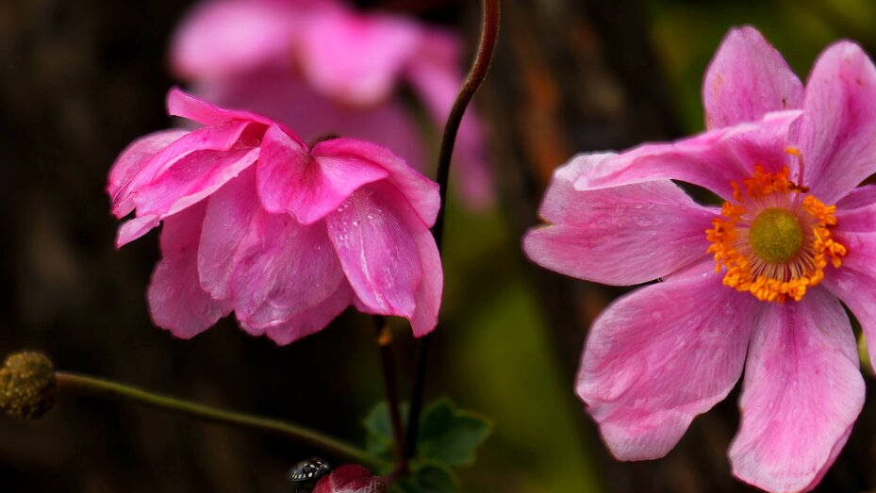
Query: How far from the camera would you say the flower stem at pixel 441,178 is? No need to be exact. Reply in plain English.
Result: That's 219 millimeters.
Query: The pink petal at pixel 702,156 is how far from the camera? No need to be exact. Reply in plain English.
Result: The depth is 230 millimeters.
Query: How long is the pink petal at pixel 702,156, as best you can tell? No need to be exact. Reply in plain English.
Result: Somewhere around 28 millimeters.
Query: How far apart, point to point, are the pink petal at pixel 702,156 and the flower stem at pixel 441,178? No need to be exact. Reply in plain English.
Result: Somewhere around 36 millimeters.
